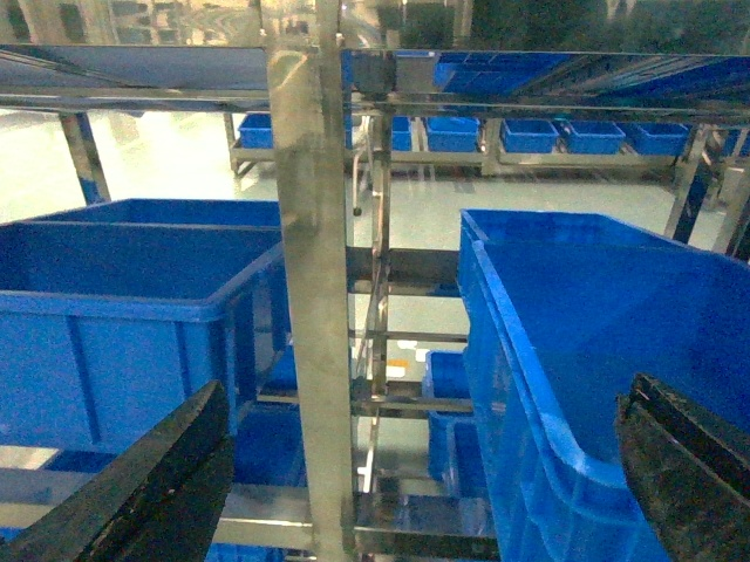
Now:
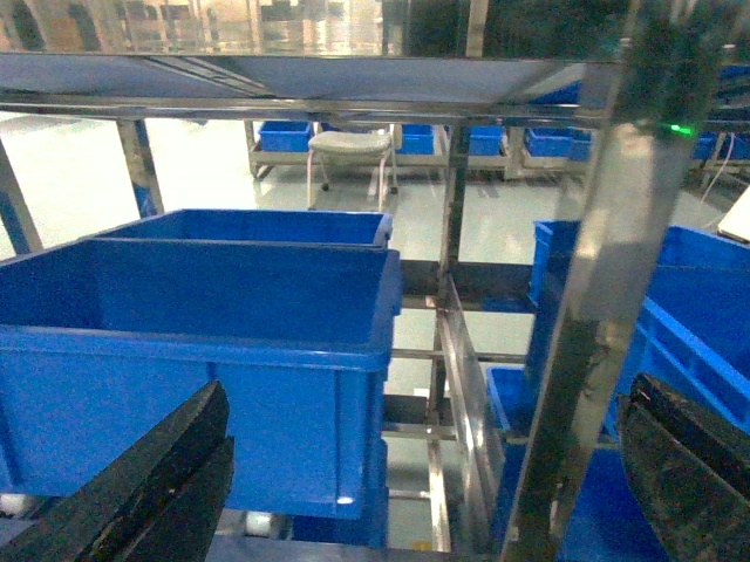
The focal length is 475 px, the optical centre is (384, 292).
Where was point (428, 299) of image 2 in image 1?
[362, 283]
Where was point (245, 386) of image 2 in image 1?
[102, 337]
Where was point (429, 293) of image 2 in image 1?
[363, 278]
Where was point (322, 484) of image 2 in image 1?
hidden
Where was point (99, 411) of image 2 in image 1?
out of view
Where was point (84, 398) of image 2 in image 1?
out of view
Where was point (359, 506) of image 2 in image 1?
hidden
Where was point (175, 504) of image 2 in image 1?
on the gripper
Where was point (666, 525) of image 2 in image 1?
on the gripper
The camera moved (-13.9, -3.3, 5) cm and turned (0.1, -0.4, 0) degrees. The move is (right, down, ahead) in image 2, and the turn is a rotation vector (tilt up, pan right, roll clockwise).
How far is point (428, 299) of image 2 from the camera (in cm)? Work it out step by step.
In image 1: (362, 283)
Lens distortion: small
Without the rotation = (362, 283) rotated by (-0.1, 0.4, 0) degrees = (365, 284)
Parallax in x = 365 − 428 = -63 px
Pixels from centre = 365 − 384 = -19 px
Depth = (focal length × move right − pixels from centre × move ahead) ÷ parallax = (475 × (-13.9) − (-19) × 5) ÷ (-63) = (-6602.5 − (-95)) ÷ (-63) = -6507.5 ÷ (-63) = 103.3 cm
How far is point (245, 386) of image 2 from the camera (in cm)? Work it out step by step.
In image 1: (102, 337)
Lens distortion: small
Without the rotation = (102, 337) rotated by (-0.1, 0.4, 0) degrees = (106, 338)
Parallax in x = 106 − 245 = -139 px
Pixels from centre = 106 − 384 = -278 px
Depth = (focal length × move right − pixels from centre × move ahead) ÷ parallax = (475 × (-13.9) − (-278) × 5) ÷ (-139) = (-6602.5 − (-1390)) ÷ (-139) = -5212.5 ÷ (-139) = 37.5 cm
